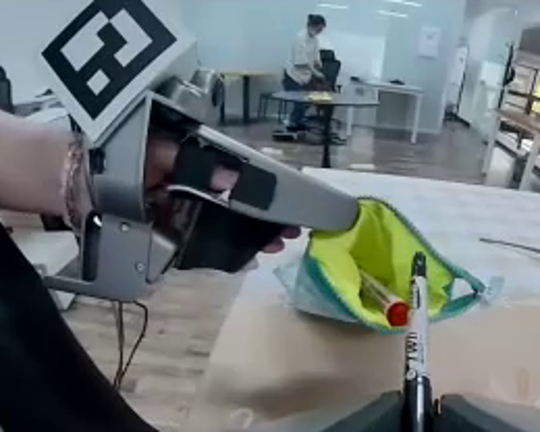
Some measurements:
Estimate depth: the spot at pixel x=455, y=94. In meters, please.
approximately 4.620 meters

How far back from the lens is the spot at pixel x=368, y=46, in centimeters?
approximately 434.4 centimeters

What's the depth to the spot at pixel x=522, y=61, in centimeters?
approximately 375.3 centimeters

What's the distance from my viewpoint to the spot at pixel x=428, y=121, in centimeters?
approximately 439.8 centimeters

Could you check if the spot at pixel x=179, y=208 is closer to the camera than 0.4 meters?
yes

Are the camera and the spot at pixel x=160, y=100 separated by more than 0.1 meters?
yes

